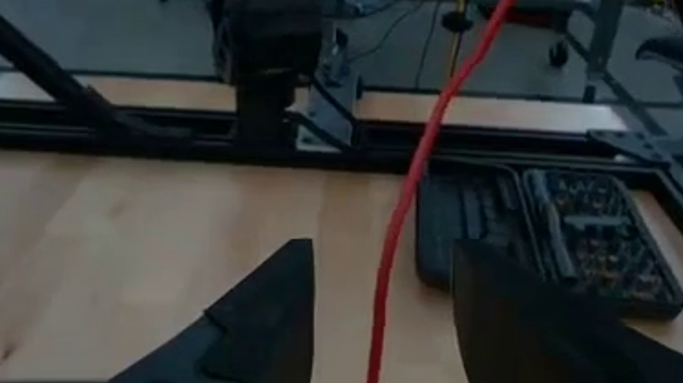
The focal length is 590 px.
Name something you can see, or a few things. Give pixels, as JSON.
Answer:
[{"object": "thin red cord", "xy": [422, 159]}]

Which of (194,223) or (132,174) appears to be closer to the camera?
(194,223)

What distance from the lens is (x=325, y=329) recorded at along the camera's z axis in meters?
0.39

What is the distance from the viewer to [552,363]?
69 millimetres

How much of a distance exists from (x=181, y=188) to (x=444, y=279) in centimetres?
24.3

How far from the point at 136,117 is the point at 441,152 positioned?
0.30m

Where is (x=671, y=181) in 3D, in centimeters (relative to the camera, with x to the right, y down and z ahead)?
(29.2, -0.9, 52.9)

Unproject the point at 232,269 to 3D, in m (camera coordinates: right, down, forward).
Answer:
(-0.079, 0.056, 0.433)

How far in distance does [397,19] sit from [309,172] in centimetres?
226.3

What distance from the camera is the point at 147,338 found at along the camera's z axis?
375mm

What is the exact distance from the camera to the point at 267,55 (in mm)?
493

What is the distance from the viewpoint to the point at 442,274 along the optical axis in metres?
0.41

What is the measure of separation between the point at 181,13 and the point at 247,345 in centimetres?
352.5

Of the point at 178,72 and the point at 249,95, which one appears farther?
the point at 178,72

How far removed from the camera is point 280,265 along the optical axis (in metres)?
0.09

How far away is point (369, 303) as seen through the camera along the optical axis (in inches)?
16.22

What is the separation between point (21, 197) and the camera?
49.5 cm

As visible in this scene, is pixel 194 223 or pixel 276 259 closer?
pixel 276 259
